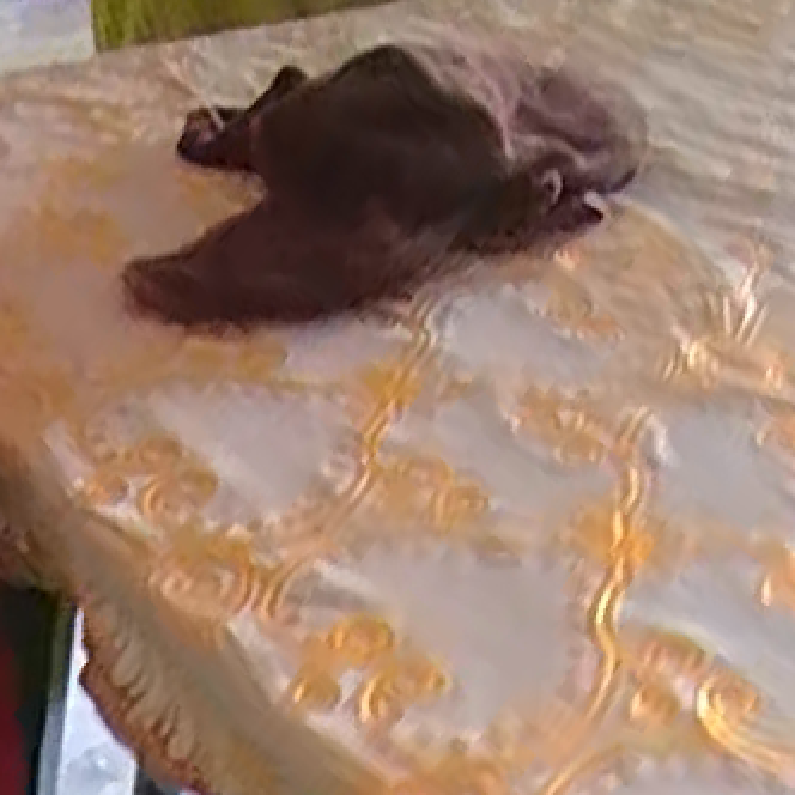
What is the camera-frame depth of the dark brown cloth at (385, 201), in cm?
41.0
